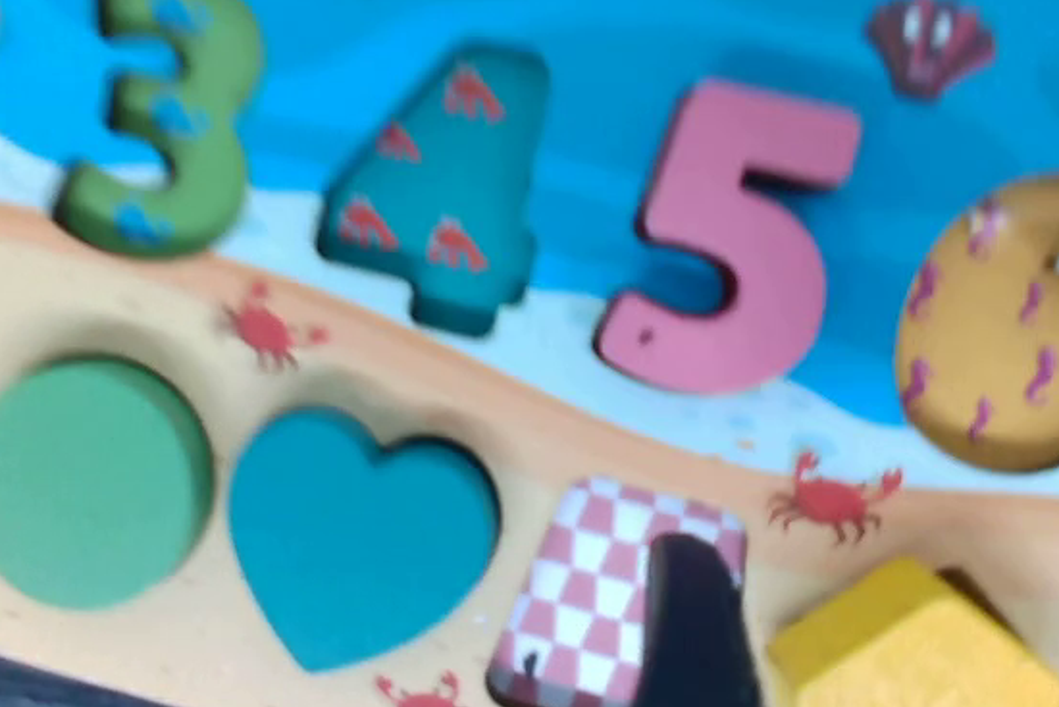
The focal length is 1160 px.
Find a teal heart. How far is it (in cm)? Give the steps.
Position in the image: (361, 538)
Edge pixels: (247, 577), (477, 463)
Span in pixels = sqrt((477 - 247)**2 + (577 - 463)**2) = 257 px
Real span ~ 2.3 cm
Distance from the camera = focal length * real span / span in pixels = 1160 * 2.3 / 257 = 10.4 cm
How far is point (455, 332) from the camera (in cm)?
10.7
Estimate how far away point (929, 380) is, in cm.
10.6
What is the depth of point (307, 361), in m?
0.107
